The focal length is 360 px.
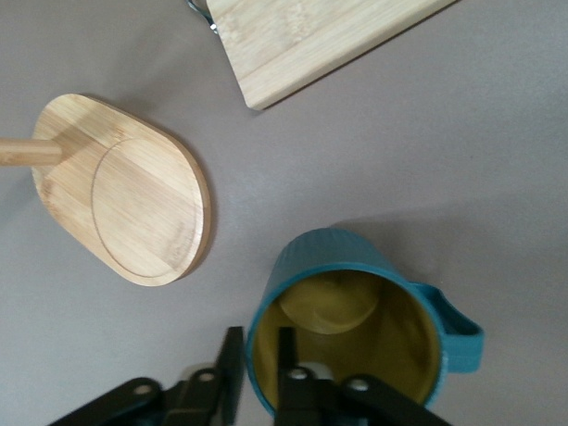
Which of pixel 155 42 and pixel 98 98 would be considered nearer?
pixel 155 42

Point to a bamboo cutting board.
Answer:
(300, 38)

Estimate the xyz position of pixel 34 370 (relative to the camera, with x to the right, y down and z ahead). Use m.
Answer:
(-0.292, 0.185, 0.414)

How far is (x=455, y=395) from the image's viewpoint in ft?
0.74

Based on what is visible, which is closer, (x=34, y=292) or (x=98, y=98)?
(x=98, y=98)

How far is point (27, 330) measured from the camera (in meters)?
0.41

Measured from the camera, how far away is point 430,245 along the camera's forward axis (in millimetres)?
219

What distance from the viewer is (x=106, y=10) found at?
0.979ft

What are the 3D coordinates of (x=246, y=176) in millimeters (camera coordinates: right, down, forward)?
(-28, -27, 265)

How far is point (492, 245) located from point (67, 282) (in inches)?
15.07

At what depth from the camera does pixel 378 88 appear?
0.22m

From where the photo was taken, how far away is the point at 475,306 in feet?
0.70

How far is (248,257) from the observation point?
0.27m

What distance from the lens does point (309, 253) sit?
0.561 feet

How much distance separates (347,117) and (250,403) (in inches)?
9.17

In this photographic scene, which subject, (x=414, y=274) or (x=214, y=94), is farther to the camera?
(x=214, y=94)

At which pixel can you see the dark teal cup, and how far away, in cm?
(320,247), 17.7 cm

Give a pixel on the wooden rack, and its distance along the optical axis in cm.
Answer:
[137,210], 29.2 cm

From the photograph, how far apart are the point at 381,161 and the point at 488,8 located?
9.7 cm

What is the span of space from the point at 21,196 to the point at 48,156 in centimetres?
11.6
